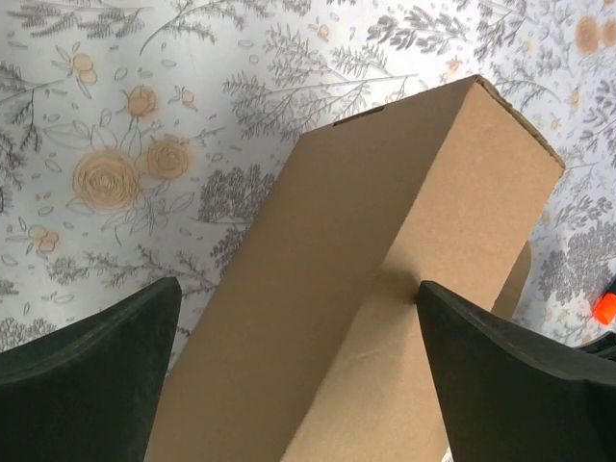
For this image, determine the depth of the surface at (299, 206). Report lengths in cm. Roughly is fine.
About 25 cm.
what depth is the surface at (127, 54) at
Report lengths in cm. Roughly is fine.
About 26 cm.
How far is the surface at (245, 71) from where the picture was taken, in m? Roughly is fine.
About 0.29 m.
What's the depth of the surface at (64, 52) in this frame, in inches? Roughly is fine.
About 10 in.
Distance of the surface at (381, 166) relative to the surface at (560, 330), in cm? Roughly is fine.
About 44 cm.
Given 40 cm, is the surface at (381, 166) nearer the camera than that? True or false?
True.
